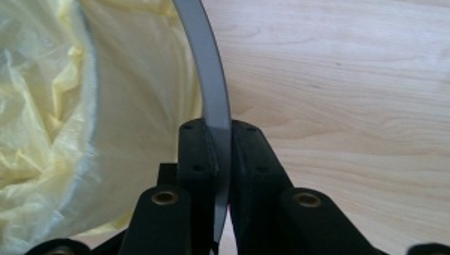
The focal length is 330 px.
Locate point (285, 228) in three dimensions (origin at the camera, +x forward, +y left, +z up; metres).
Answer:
(0.070, -0.013, -0.021)

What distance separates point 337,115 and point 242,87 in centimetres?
11.5

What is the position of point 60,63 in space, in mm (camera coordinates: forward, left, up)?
(277, 148, 57)

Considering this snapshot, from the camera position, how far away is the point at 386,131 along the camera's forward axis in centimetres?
36.5

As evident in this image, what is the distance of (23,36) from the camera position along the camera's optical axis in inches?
10.41

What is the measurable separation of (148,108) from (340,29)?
0.257 metres

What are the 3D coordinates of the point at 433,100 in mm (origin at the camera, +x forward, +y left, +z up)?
(355, -210, 28)

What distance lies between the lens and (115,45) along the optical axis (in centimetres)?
21.4

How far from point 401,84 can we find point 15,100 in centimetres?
38.6

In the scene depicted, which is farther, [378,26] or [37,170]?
[378,26]

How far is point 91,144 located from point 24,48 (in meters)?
0.138

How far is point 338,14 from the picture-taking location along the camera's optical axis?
1.271 feet

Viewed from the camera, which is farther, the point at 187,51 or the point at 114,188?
the point at 187,51

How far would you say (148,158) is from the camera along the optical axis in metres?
0.247

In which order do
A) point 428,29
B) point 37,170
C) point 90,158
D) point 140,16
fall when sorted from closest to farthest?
point 90,158
point 140,16
point 37,170
point 428,29

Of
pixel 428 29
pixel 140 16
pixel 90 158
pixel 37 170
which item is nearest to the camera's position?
pixel 90 158

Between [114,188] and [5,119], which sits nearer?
[114,188]

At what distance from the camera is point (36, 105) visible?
279 mm

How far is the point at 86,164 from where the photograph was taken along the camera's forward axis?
21.1 cm

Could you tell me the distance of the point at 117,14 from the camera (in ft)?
0.719

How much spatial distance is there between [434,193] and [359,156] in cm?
7.5

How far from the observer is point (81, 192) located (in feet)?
0.710
